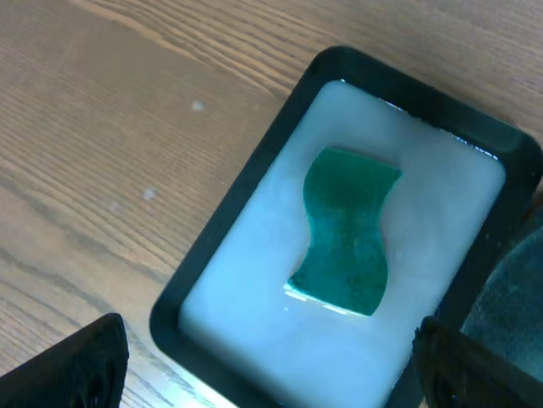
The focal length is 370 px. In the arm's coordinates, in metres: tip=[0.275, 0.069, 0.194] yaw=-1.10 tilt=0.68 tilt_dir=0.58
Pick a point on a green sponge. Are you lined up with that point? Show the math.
Green sponge: at (339, 277)
Spot straight below the gripper: (290, 302)
Error right in the picture ≈ 0.037 m
Error up in the picture ≈ 0.019 m
Picture right, in the arm's axes = (cos(yaw), sin(yaw)) = (cos(-1.10), sin(-1.10)) = (0.454, -0.891)
Picture up, in the arm's axes = (-sin(yaw), cos(yaw)) = (0.891, 0.454)
Move = error right × picture right + error up × picture up = 0.037 × (0.454, -0.891) + 0.019 × (0.891, 0.454) = (0.034, -0.024) m
Goal = tip + move = (0.275, 0.069) + (0.034, -0.024) = (0.309, 0.045) m
Length of the move = √(0.034² + (-0.024)²) = 0.042 m
Lined up (within 0.02 m)? 0.042 ≥ 0.02, so no
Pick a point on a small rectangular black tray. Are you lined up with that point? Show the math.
Small rectangular black tray: at (344, 64)
Spot straight below the gripper: (290, 302)
Error right in the picture ≈ 0.044 m
Error up in the picture ≈ 0.188 m
Picture right, in the arm's axes = (cos(yaw), sin(yaw)) = (cos(-1.10), sin(-1.10)) = (0.454, -0.891)
Picture up, in the arm's axes = (-sin(yaw), cos(yaw)) = (0.891, 0.454)
Move = error right × picture right + error up × picture up = 0.044 × (0.454, -0.891) + 0.188 × (0.891, 0.454) = (0.187, 0.046) m
Goal = tip + move = (0.275, 0.069) + (0.187, 0.046) = (0.462, 0.115) m
Length of the move = √(0.187² + 0.046²) = 0.193 m
Lined up (within 0.02 m)? 0.193 ≥ 0.02, so no
